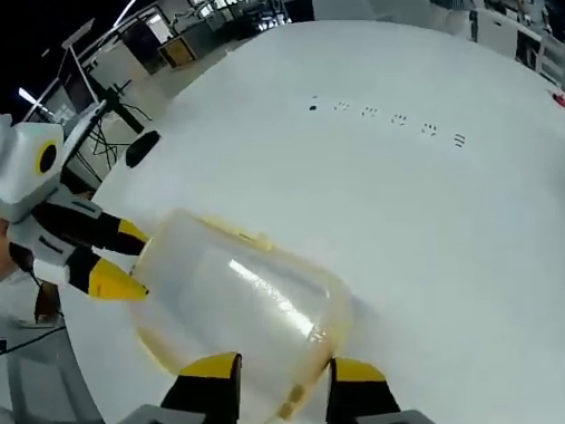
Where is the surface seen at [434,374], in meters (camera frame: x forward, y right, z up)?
(0.123, 0.123, -0.122)

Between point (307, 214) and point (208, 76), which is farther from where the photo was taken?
point (208, 76)

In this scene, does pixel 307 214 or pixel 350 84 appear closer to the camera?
pixel 307 214

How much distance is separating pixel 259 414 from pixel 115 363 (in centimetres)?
23.8

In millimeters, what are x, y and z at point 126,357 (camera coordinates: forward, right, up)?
(217, -210, -187)

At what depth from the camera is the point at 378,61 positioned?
36.8 cm

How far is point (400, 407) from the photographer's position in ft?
0.387

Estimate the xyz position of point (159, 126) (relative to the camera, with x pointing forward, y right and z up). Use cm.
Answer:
(51.9, -30.9, 22.9)

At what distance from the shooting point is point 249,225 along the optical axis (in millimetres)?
255

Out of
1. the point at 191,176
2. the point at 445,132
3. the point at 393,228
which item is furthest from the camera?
the point at 191,176

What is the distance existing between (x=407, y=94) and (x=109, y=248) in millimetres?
433

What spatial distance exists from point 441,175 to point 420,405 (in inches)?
8.73

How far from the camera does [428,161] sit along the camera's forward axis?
224mm

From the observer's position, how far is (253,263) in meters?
0.216

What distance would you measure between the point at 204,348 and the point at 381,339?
0.157 m

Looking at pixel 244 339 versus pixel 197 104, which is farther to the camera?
pixel 197 104

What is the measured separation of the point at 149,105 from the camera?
263.5 centimetres

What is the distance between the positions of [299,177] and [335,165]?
4.4cm

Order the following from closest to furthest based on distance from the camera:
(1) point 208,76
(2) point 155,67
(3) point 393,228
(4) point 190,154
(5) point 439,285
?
1. (5) point 439,285
2. (3) point 393,228
3. (4) point 190,154
4. (1) point 208,76
5. (2) point 155,67

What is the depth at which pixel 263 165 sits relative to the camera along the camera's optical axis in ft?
0.973

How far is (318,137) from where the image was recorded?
29.2cm

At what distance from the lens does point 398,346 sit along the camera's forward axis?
0.147 m

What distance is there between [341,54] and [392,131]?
11.59 inches
